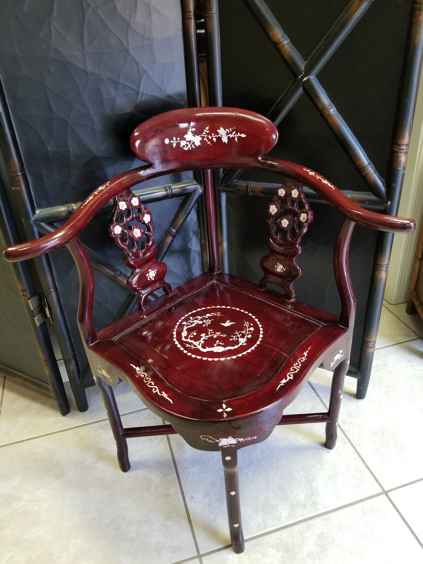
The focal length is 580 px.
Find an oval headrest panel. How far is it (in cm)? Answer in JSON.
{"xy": [203, 138], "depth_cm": 135.6}
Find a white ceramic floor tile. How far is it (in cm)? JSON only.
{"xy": [272, 479], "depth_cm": 145.9}
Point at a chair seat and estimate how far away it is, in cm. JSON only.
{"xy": [219, 349], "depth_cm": 125.6}
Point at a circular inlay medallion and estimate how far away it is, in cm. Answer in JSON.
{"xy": [217, 333], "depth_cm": 130.0}
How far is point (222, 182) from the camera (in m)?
1.63
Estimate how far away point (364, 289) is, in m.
1.54
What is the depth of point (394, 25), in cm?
125.9
